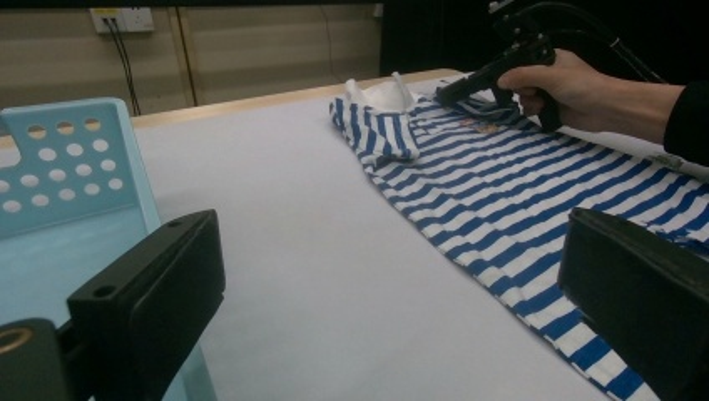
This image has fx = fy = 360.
From the camera's point of view, which is nearer: the point at column 413, row 365 or the romper at column 504, row 191? Tell me briefly.
The point at column 413, row 365, I think.
From the camera's point of view, which is nearer: the point at column 612, row 253 or the point at column 51, row 30? Tell me briefly.
The point at column 612, row 253, I think.
From the camera's point of view, which is nearer: the point at column 107, row 42 or the point at column 487, row 151? Tell me briefly.
The point at column 487, row 151, I think.
From the camera's point of view, which is nearer: the point at column 176, row 291 or the point at column 435, row 219? Tell me briefly.
The point at column 176, row 291, I think.
